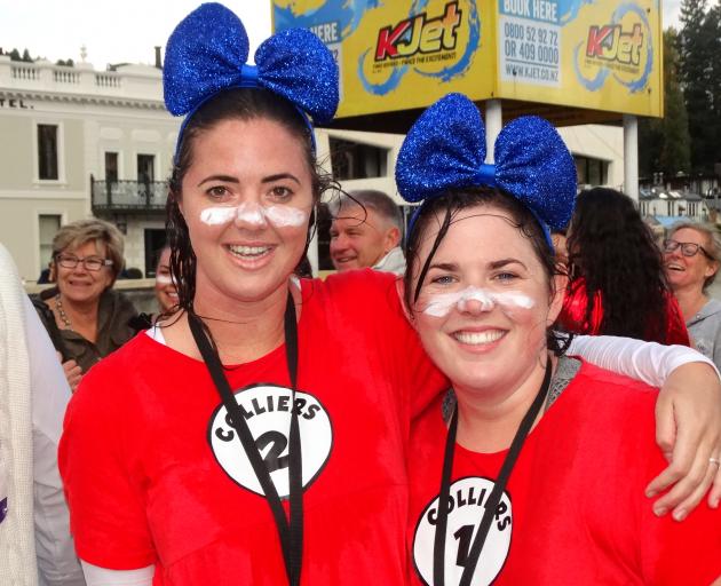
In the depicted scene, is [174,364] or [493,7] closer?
[174,364]

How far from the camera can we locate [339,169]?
2.20 meters

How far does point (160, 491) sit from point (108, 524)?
0.12 meters

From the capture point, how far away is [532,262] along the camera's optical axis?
5.53 feet

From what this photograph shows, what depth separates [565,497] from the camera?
144cm

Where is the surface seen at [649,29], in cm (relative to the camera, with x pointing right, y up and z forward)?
(222, 203, 623)

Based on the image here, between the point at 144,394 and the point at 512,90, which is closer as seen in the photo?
the point at 144,394

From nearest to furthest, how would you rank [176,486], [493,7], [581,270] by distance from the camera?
[176,486] < [581,270] < [493,7]

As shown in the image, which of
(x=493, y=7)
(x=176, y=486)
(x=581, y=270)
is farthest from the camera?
(x=493, y=7)

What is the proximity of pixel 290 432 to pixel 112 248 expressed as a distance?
116 inches

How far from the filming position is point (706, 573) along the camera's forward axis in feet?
4.22

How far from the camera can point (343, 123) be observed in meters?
6.66

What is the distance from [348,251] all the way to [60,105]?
82.2 ft

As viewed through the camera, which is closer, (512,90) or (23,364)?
(23,364)

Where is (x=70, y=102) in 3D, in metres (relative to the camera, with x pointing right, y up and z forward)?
(-9.81, 6.45, 27.39)

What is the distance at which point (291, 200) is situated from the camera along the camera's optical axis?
5.78 feet

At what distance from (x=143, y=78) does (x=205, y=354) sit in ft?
95.3

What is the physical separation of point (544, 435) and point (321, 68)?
0.93 meters

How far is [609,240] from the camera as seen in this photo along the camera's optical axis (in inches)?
134

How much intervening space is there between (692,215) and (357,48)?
21.5 meters

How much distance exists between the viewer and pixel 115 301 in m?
4.27

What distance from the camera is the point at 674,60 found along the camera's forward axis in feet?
183

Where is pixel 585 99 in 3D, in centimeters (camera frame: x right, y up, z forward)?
(164, 141, 589)
